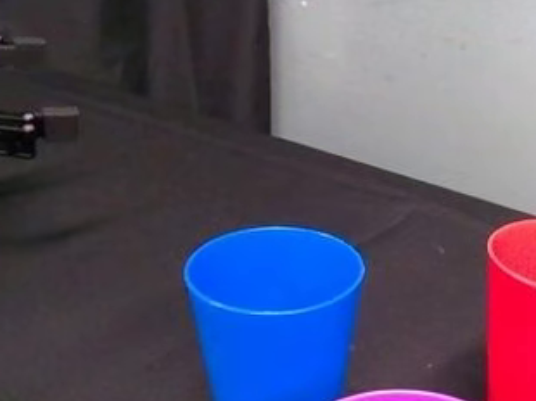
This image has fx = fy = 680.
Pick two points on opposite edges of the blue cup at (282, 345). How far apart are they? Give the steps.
Real size ≈ 5.5 cm
Opposite edges: (204, 363), (354, 329)
Apparent size = √((354 - 204)² + (363 - 329)²) = 154 px
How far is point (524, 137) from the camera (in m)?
0.778
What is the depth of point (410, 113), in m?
0.864
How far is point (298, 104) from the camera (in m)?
0.976
